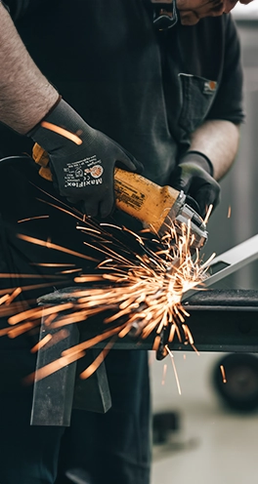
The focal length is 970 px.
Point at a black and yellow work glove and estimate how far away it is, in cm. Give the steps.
Position in the image: (81, 159)
Endpoints: (50, 112), (113, 206)
Span in pixels = √((113 − 50)² + (206 − 112)²) = 113 px
Real span ≈ 17.5 cm
Depth = focal length × real span / span in pixels = 970 × 17.5 / 113 = 150.2 cm
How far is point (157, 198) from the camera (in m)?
1.517
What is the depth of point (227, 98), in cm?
190.4
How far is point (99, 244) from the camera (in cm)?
165.7
